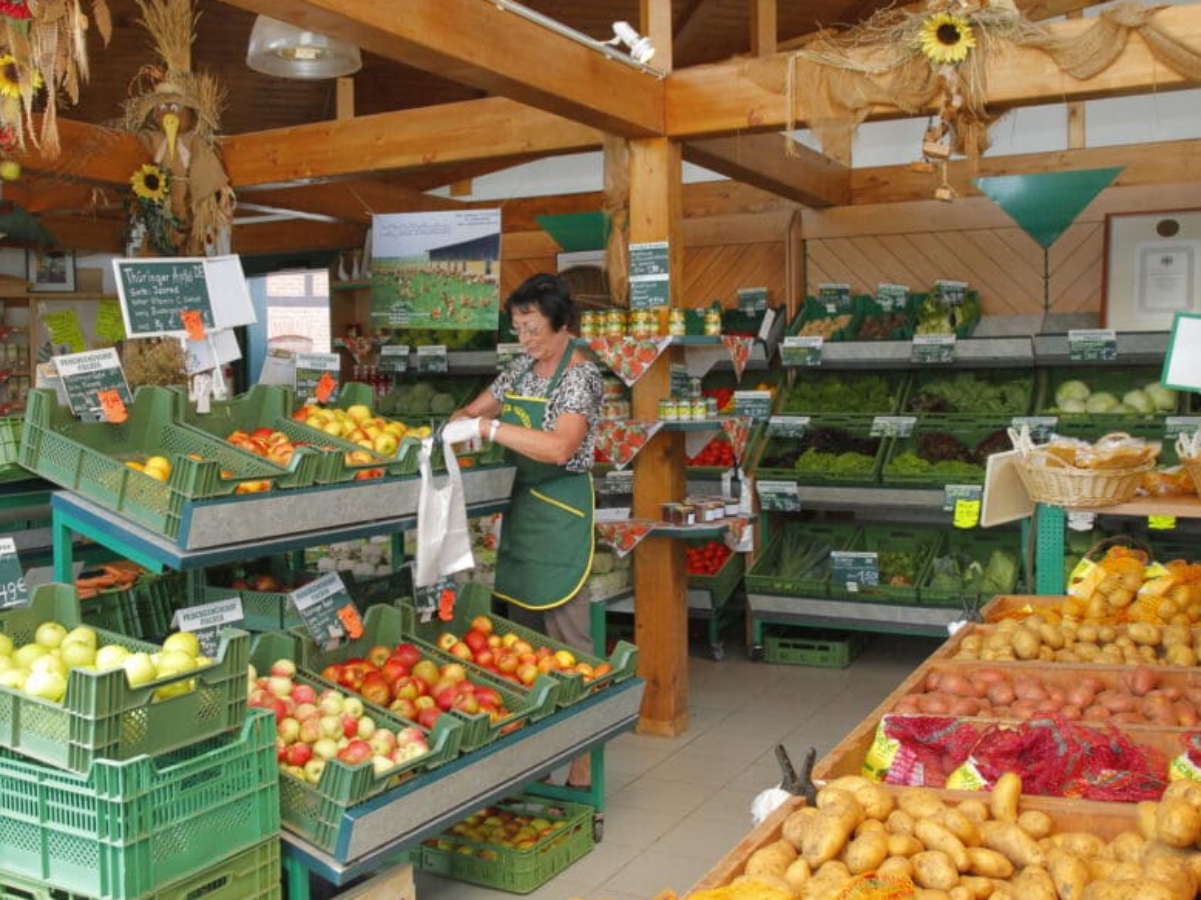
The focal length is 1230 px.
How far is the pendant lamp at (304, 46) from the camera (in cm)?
407.0
